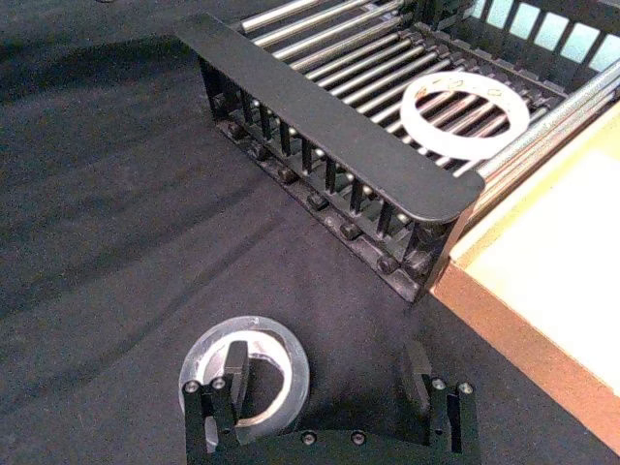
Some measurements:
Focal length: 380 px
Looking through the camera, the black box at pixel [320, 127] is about 7.0 inches away.
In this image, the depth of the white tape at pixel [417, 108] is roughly 12.1 inches.
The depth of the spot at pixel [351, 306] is 8.6 inches.
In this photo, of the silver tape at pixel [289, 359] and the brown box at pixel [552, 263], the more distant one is the brown box.
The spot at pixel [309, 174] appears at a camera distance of 9.9 inches.
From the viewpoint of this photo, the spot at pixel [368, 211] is 10.0 inches away.
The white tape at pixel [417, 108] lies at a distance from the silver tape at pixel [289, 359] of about 8.9 inches.
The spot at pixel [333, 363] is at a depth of 7.9 inches.
